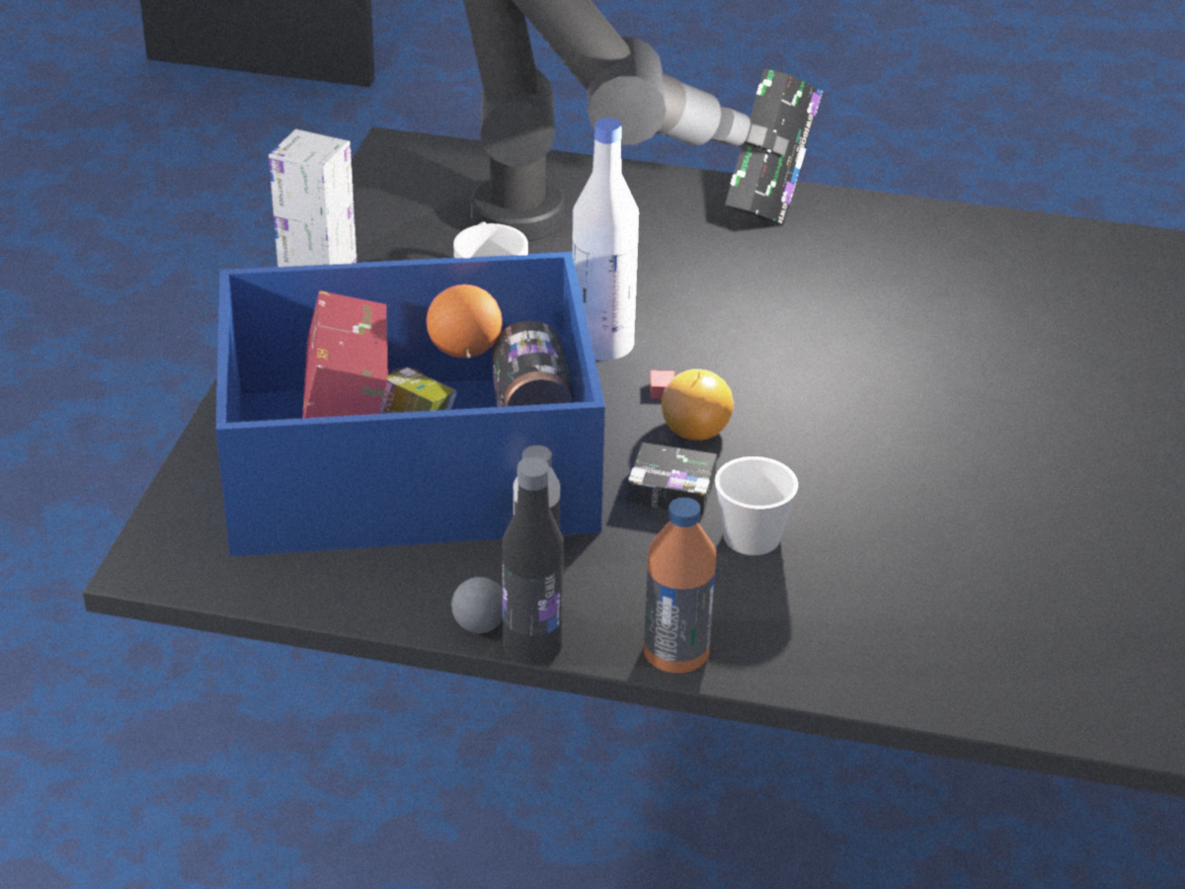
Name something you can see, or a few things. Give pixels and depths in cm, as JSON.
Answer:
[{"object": "box", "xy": [671, 476], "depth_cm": 237.1}, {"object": "block", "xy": [660, 382], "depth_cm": 253.0}]

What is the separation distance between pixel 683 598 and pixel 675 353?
569 mm

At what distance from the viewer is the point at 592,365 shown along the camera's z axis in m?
2.293

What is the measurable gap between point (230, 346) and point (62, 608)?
1.038 m

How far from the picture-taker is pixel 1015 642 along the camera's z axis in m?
2.212

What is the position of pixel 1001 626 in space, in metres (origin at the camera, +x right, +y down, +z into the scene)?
(0.425, 0.189, 2.231)

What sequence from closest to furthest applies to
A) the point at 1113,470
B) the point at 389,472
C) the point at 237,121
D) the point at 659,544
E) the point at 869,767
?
the point at 659,544 → the point at 389,472 → the point at 1113,470 → the point at 869,767 → the point at 237,121

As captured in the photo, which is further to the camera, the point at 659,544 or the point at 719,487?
the point at 719,487

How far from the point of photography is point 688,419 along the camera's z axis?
242.8cm

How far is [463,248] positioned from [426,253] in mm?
107

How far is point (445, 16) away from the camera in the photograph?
485.4 centimetres

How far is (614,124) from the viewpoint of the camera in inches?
96.14

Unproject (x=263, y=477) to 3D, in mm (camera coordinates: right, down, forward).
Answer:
(-342, 34, 2237)

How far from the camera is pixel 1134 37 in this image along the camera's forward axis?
483.9 centimetres

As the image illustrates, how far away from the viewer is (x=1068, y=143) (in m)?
4.448

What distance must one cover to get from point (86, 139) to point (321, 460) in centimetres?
236.4

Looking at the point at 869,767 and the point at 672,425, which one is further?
the point at 869,767

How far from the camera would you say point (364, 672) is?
3161mm
